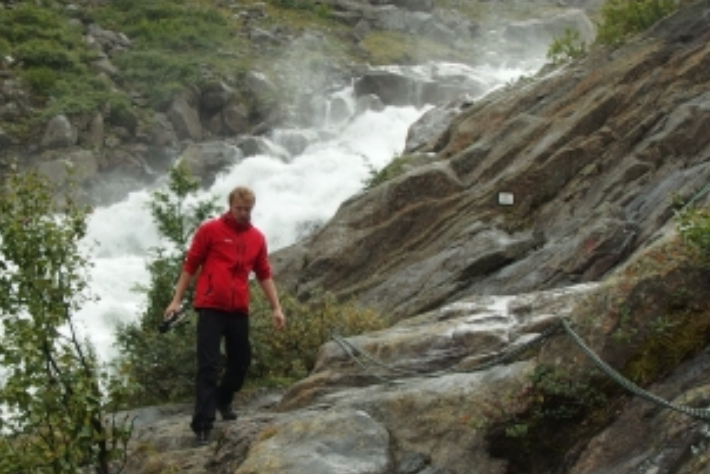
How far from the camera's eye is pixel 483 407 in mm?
6271

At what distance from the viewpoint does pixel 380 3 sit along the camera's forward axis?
1354 inches

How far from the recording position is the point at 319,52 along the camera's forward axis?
92.7 feet

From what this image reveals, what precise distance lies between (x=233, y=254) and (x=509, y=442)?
2.73m

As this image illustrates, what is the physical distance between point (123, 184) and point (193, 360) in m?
11.4

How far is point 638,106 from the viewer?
1307 centimetres

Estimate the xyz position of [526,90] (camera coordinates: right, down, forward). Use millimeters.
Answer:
(2718, -2347, 15738)

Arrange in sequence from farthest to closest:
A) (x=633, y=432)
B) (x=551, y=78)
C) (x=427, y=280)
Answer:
1. (x=551, y=78)
2. (x=427, y=280)
3. (x=633, y=432)

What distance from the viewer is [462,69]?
3017 centimetres

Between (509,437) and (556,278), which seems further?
(556,278)

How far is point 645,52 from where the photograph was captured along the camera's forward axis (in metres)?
14.1

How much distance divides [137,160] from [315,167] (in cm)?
406

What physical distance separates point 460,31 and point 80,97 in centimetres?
1658

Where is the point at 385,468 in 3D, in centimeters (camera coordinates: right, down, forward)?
(19, 151, 623)

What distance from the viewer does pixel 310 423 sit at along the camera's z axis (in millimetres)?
6818

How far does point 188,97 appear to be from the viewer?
927 inches

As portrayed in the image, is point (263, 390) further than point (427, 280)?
No

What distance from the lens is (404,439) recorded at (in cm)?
646

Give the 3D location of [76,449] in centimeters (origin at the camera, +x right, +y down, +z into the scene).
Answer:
(-139, 106, 463)

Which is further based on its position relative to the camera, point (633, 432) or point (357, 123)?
point (357, 123)

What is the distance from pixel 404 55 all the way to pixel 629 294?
25397mm

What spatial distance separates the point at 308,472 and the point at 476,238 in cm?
606

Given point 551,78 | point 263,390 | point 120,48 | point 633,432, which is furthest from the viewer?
point 120,48
